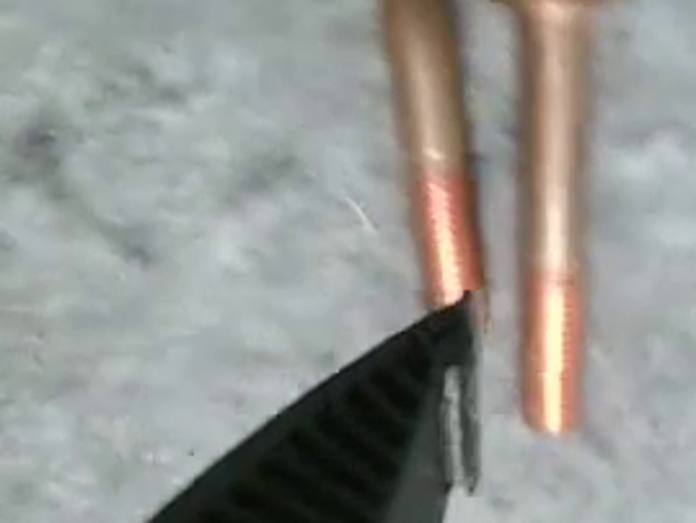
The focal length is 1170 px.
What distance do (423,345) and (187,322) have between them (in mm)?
56

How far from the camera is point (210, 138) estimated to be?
16.1 centimetres

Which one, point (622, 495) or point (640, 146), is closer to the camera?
point (640, 146)

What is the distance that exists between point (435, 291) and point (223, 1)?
0.049m

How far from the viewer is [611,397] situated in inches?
6.90

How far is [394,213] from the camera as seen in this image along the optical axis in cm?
16.5

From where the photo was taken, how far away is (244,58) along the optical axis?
0.157 metres

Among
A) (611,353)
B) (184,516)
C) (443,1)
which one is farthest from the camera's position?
(611,353)

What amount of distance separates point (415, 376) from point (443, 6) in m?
0.052

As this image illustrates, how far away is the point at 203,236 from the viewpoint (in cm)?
16.7

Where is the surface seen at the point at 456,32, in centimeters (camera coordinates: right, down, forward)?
(1.4, -3.0, 15.0)

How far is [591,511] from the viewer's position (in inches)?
7.20

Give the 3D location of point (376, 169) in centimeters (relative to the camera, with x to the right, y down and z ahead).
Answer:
(0.4, -1.3, 16.2)

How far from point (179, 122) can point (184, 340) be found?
0.032 m

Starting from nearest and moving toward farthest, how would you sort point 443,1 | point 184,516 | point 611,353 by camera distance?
point 184,516
point 443,1
point 611,353

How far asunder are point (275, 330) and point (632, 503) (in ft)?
0.204

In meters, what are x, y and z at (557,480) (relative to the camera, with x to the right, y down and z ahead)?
(0.032, 0.034, 0.181)

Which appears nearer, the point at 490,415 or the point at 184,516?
the point at 184,516

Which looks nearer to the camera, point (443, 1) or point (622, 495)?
point (443, 1)

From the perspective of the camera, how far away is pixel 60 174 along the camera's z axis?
164mm

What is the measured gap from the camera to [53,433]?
17.8 centimetres

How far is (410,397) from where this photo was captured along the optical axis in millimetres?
118

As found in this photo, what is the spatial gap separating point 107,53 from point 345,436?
70 millimetres
